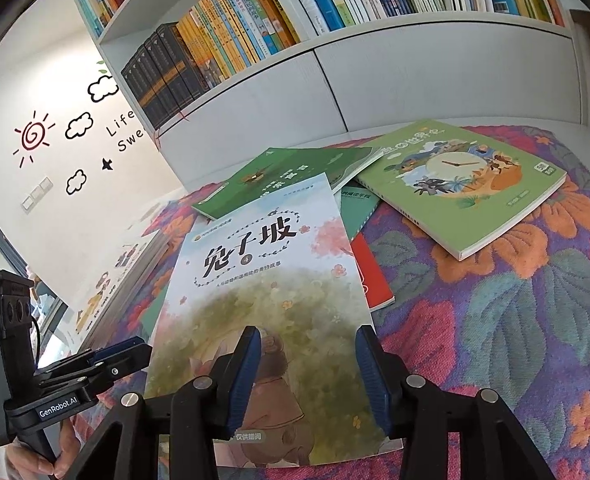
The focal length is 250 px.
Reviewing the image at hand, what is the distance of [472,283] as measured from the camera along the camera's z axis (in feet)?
0.390

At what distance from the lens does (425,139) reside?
259mm

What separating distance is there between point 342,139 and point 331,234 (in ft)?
0.989

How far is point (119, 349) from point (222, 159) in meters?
0.505

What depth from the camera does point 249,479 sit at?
0.284ft

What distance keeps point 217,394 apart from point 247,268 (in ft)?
0.393

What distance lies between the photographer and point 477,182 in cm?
16.7

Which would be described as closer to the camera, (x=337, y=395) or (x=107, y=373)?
(x=337, y=395)

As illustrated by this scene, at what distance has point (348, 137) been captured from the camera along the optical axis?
1.348 feet

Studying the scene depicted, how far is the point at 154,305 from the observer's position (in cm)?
23.3

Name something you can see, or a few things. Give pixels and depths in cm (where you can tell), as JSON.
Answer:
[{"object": "flowered cloth", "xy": [529, 306]}, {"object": "pink-and-white book", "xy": [261, 306], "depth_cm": 15.4}, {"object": "white bookshelf", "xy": [261, 99], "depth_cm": 44.6}]

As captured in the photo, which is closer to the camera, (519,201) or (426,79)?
(519,201)

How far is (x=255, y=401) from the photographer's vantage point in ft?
0.360

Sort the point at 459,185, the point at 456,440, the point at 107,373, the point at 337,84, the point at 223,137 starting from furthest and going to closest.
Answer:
the point at 223,137 → the point at 337,84 → the point at 459,185 → the point at 107,373 → the point at 456,440

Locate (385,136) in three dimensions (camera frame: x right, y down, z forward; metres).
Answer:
(0.118, -0.141, 0.306)

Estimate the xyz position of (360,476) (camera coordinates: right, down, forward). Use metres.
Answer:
(0.028, 0.103, 0.073)

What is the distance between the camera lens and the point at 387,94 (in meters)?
0.361

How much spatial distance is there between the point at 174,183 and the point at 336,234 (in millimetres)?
1998
